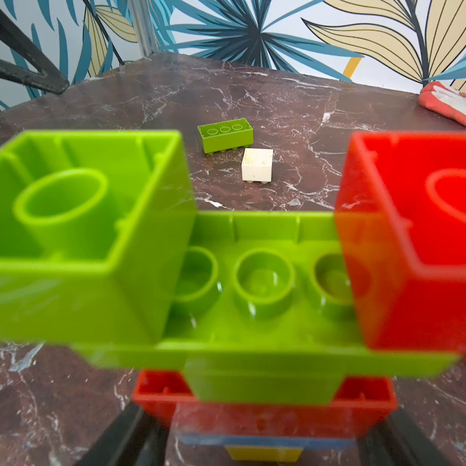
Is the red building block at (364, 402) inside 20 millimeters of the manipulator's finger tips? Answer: no
